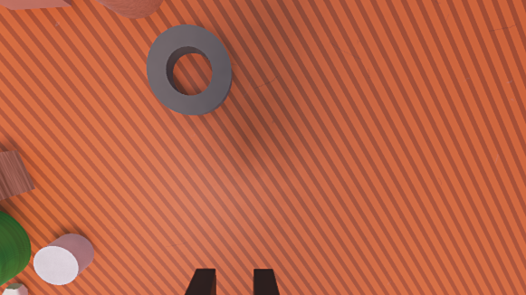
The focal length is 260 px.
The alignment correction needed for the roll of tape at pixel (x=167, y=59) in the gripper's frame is 5 centimetres to the left and 11 centimetres up.
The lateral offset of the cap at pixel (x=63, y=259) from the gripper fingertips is 14 centimetres to the left.
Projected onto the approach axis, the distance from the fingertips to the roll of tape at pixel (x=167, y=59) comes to 10 centimetres.
